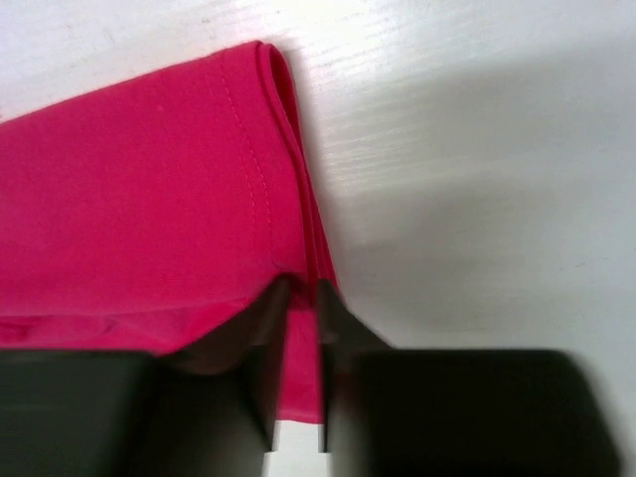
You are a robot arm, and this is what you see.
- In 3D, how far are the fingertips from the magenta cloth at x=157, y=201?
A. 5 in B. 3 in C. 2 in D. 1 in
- B. 3 in
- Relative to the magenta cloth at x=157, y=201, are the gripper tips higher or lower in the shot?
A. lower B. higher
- A. lower
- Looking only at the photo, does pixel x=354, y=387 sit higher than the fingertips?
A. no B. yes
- A. no
